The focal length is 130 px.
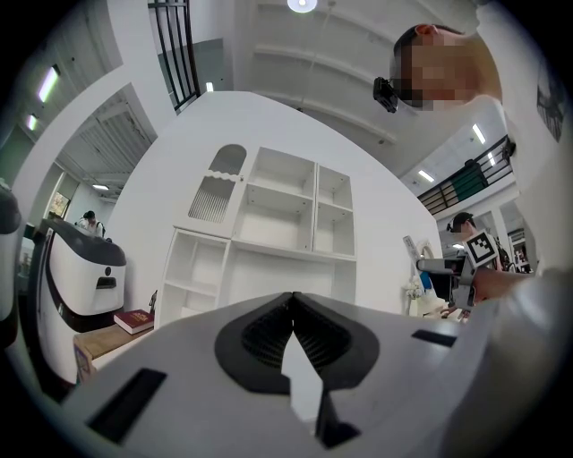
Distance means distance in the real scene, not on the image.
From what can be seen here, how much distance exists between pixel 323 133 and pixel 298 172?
965mm

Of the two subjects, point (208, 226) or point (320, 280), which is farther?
point (320, 280)

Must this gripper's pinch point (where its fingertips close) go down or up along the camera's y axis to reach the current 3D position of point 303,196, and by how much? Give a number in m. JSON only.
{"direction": "up", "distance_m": 0.241}

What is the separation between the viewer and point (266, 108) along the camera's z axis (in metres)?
1.471

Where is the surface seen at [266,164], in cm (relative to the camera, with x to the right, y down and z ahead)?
(-17.8, -48.4, 95.3)

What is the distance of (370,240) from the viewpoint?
3.568 ft

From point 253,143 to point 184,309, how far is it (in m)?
1.126

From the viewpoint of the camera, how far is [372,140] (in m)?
4.201

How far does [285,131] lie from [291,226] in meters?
1.158

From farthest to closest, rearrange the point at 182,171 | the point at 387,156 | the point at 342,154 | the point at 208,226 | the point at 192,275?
the point at 387,156 > the point at 342,154 > the point at 182,171 > the point at 192,275 > the point at 208,226

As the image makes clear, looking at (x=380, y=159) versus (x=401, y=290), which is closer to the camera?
(x=401, y=290)

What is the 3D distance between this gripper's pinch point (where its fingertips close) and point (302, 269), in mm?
845

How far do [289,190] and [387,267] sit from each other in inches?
43.46

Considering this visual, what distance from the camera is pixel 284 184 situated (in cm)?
105.1

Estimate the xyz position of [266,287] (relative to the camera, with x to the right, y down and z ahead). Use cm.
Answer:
(-15.4, 38.8, 83.2)

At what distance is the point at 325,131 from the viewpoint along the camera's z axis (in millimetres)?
1511

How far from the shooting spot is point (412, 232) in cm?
128.8

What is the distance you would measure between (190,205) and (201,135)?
1143mm

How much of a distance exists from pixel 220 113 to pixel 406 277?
286.7 cm

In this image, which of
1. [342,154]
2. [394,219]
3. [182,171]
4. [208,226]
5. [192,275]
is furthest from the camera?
[342,154]

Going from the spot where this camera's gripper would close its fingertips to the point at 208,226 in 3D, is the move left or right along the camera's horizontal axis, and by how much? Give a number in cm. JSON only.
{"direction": "left", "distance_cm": 38.9}

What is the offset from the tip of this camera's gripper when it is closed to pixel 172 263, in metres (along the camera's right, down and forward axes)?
(-0.567, 0.114, 0.403)

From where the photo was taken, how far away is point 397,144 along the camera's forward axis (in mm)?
4032

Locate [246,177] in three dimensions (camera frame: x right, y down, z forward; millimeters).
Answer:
(-238, -280, 698)

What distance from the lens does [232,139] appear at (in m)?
1.165

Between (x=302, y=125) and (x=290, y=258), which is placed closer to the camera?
(x=290, y=258)

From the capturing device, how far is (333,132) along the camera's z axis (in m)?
1.541
